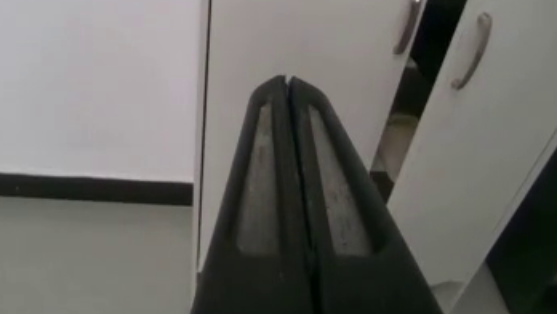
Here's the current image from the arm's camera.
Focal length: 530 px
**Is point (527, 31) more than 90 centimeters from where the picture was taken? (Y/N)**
N

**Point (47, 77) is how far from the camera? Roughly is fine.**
63 centimeters or so.

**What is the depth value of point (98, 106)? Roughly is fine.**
Around 66 centimeters.

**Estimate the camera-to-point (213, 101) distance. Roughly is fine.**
44 centimeters or so.

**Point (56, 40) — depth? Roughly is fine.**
Around 59 centimeters.

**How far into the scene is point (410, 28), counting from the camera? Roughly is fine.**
It's about 40 centimeters away.

